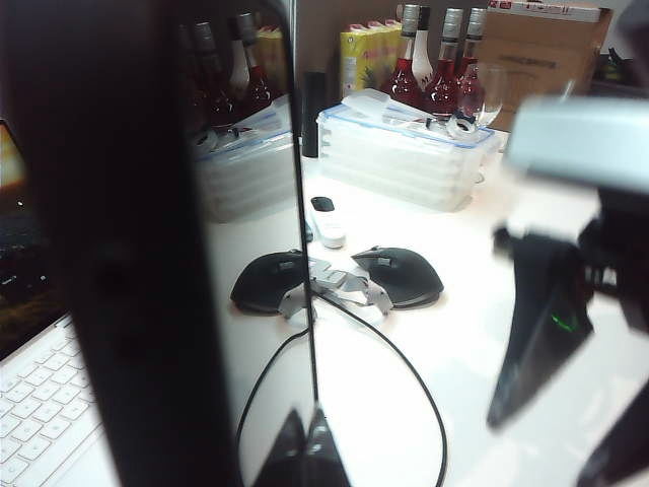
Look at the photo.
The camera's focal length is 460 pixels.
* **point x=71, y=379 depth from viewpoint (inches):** 16
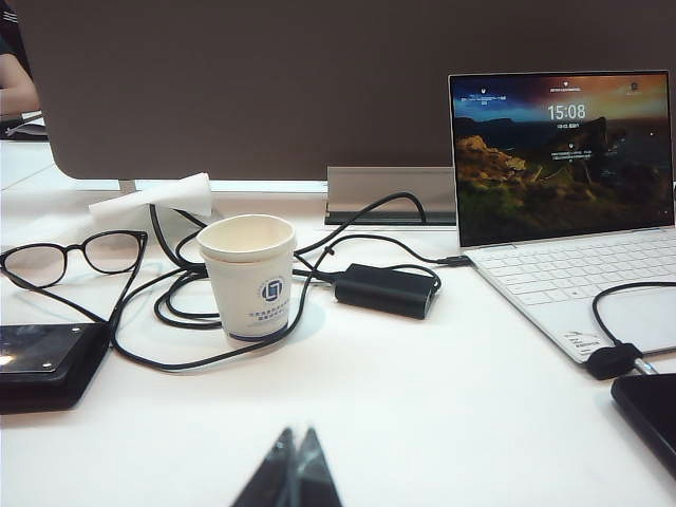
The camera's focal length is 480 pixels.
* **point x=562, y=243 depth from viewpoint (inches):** 22
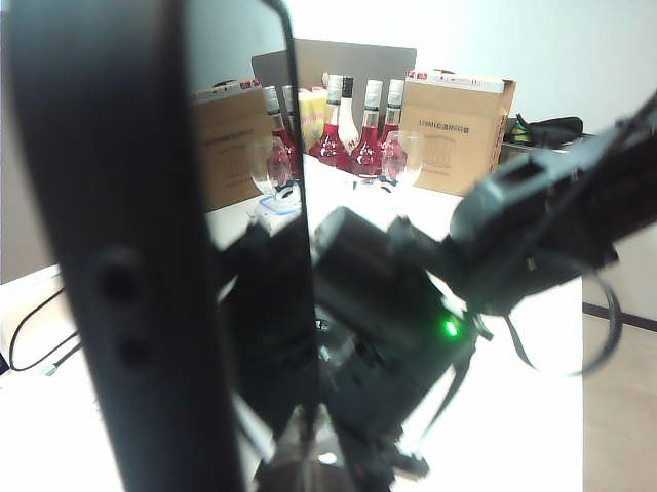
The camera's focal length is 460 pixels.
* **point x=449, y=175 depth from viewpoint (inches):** 48
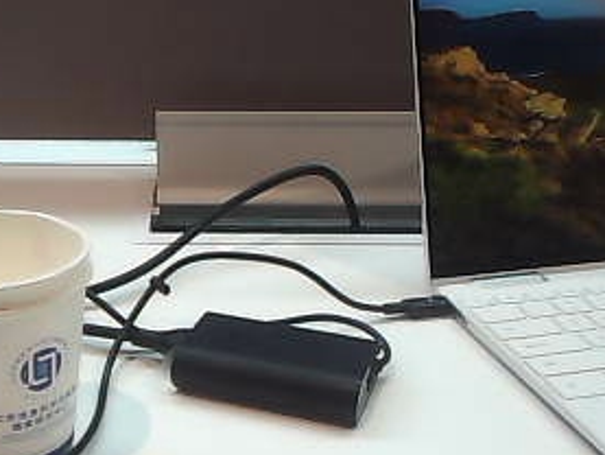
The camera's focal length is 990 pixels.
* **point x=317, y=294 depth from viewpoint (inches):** 22
